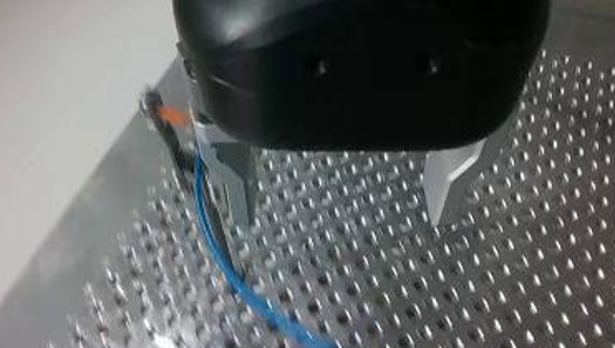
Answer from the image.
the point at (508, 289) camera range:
34 cm.
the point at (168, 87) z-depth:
43 cm.
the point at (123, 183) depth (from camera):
38 cm.
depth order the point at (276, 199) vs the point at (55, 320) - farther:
The point at (276, 199).
